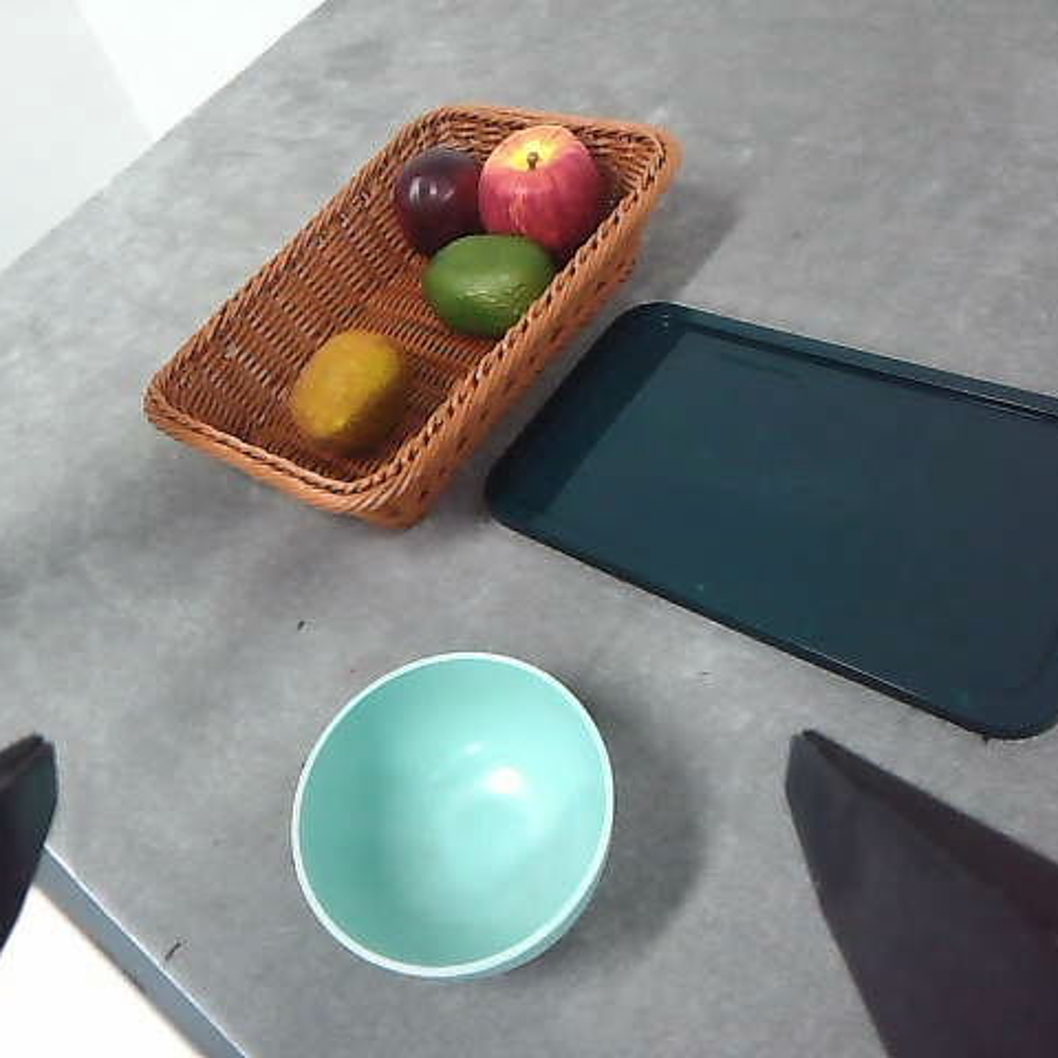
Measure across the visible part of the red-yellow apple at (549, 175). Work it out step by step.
True size ≈ 6.4 cm
Edges: (525, 234), (568, 130)
Size in pixels = √((568 − 525)² + (234 − 130)²) = 113 px
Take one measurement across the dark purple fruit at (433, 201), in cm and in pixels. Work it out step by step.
True size ≈ 5.0 cm
Edges: (395, 202), (477, 200)
Size in pixels = √((477 − 395)² + (202 − 200)²) = 82 px
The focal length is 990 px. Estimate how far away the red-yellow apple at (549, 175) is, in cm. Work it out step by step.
Depth = focal length × true size ÷ size in pixels = 990 × 6.4 ÷ 113 = 56.1 cm
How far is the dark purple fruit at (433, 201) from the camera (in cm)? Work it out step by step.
Depth = focal length × true size ÷ size in pixels = 990 × 5.0 ÷ 82 = 60.4 cm
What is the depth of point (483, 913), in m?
0.376
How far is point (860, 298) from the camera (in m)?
0.516
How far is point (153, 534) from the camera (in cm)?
57.0
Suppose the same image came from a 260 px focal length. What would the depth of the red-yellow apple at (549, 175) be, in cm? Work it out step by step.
Depth = focal length × true size ÷ size in pixels = 260 × 6.4 ÷ 113 = 14.7 cm
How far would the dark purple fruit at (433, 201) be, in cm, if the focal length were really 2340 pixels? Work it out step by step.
Depth = focal length × true size ÷ size in pixels = 2340 × 5.0 ÷ 82 = 142.7 cm
